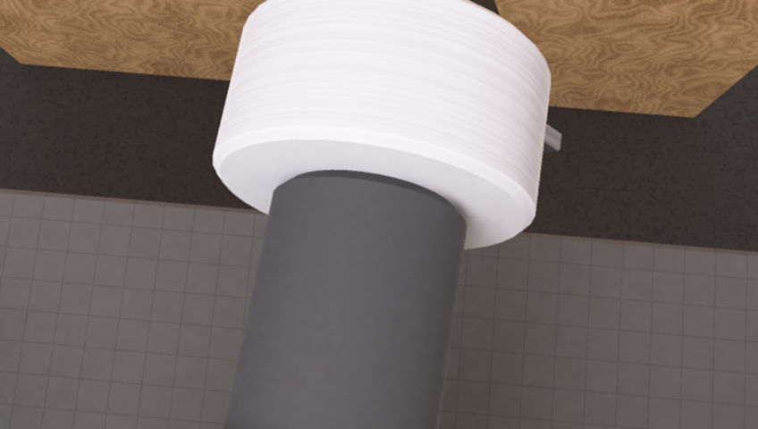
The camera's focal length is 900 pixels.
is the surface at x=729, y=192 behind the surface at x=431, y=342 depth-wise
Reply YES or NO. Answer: YES.
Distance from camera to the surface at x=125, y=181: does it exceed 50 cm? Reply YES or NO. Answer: YES.
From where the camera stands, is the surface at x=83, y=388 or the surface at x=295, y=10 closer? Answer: The surface at x=295, y=10 is the nearer one.
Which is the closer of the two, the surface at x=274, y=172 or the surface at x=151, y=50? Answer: Should be the surface at x=274, y=172.
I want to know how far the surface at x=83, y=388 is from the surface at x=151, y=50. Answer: Somewhere around 83.0 cm.
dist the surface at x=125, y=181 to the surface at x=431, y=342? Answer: Looks like 104.2 cm.
